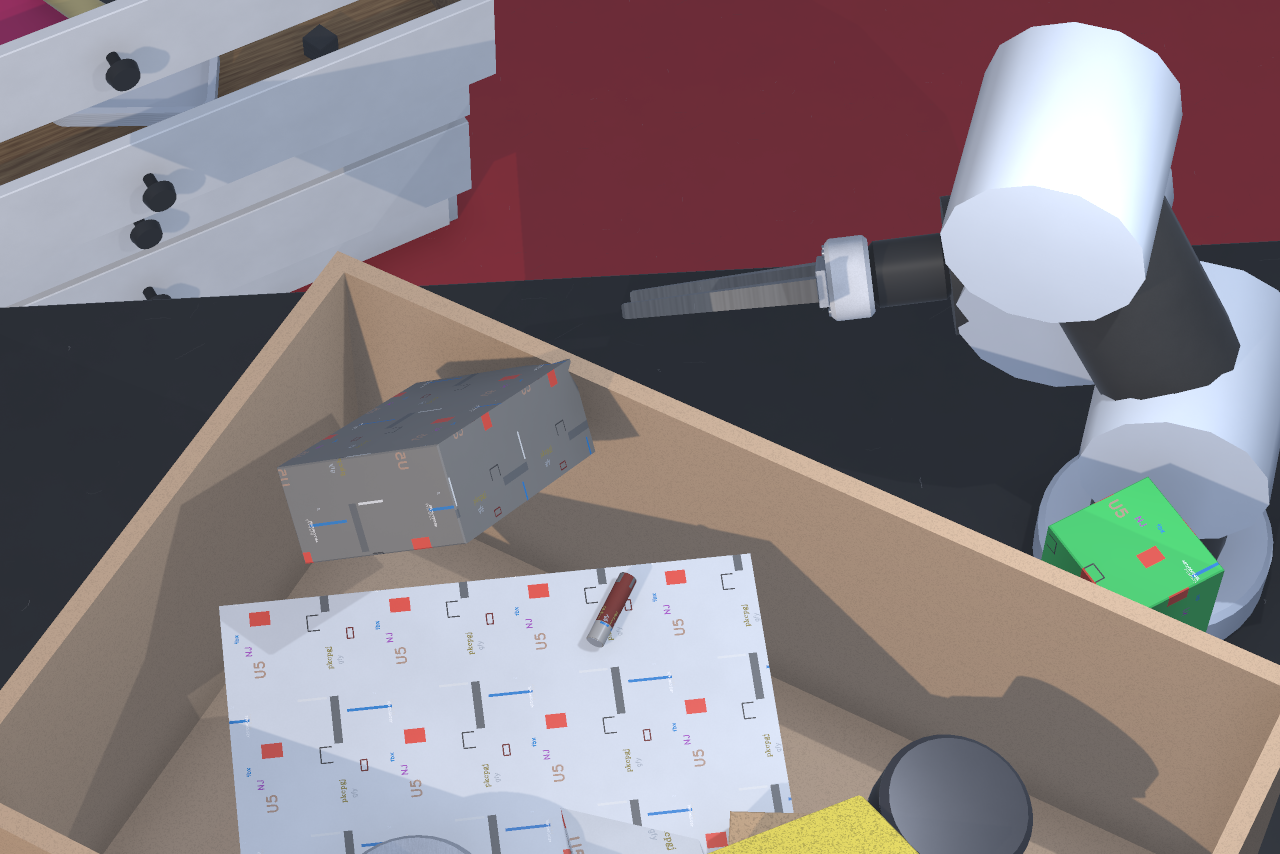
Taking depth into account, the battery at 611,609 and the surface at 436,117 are 1.10 meters apart.
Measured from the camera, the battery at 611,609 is 1.74 meters away.
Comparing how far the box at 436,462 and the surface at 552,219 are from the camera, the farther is the surface at 552,219.
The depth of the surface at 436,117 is 2.76 meters.
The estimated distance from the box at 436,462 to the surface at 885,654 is 0.32 meters.
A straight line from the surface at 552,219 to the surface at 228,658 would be 1.33 meters long.
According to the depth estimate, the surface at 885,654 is 1.81 meters from the camera.
